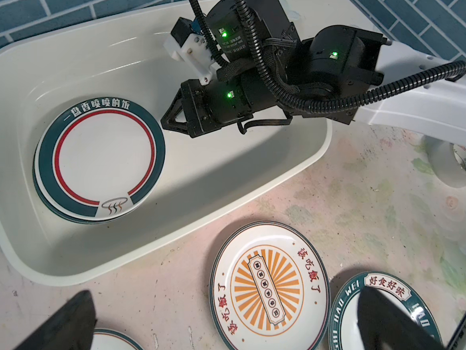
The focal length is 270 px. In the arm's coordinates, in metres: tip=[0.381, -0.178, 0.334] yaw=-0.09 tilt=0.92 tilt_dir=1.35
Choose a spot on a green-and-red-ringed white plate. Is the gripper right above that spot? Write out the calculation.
Green-and-red-ringed white plate: pixel (100, 151)
Going straight down, the gripper lands at: (181, 287)
Gap right in the image ≈ -0.138 m
Gap up in the image ≈ 0.179 m
Image right, in the arm's axes = (cos(yaw), sin(yaw)) = (cos(-0.09), sin(-0.09)) = (0.996, -0.090)
Image up, in the arm's axes = (-sin(yaw), cos(yaw)) = (0.090, 0.996)
Move = gap right * image right + gap up * image up = -0.138 * (0.996, -0.090) + 0.179 * (0.090, 0.996) = (-0.121, 0.191) m
Target = tip + move = (0.381, -0.178) + (-0.121, 0.191) = (0.260, 0.013) m
Distance to move = sqrt((-0.121)^2 + 0.191^2) = 0.226 m
Lined up (within 0.02 m)? 0.226 >= 0.02, so no
